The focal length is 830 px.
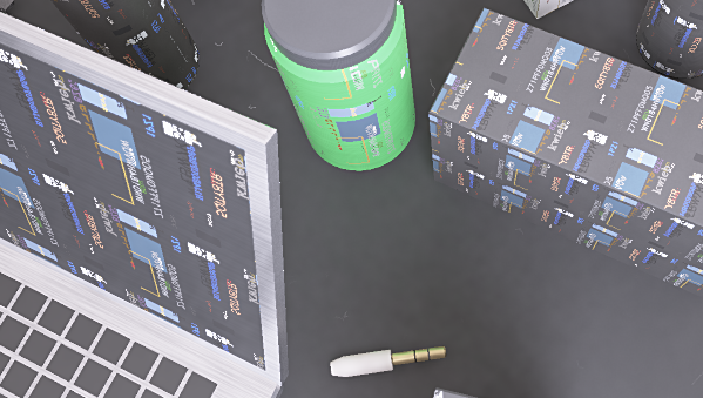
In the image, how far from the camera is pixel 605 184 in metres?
0.38

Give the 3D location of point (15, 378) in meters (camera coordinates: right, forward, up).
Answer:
(-0.186, 0.468, -0.099)

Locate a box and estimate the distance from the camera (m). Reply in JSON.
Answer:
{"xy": [613, 155], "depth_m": 0.380}

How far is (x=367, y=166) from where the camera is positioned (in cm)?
48.5

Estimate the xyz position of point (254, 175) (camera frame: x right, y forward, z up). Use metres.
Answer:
(-0.036, 0.310, 0.009)

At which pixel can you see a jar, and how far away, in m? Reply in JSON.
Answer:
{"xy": [342, 53], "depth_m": 0.367}

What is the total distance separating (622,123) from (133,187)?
0.740ft

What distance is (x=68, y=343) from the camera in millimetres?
472

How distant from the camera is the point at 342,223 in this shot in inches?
19.22

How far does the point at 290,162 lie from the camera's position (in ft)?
1.66

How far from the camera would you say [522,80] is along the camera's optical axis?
0.40 m

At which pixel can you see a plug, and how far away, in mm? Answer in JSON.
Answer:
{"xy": [382, 361], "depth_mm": 448}

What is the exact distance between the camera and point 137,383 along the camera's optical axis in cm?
46.0

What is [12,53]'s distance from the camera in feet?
1.08
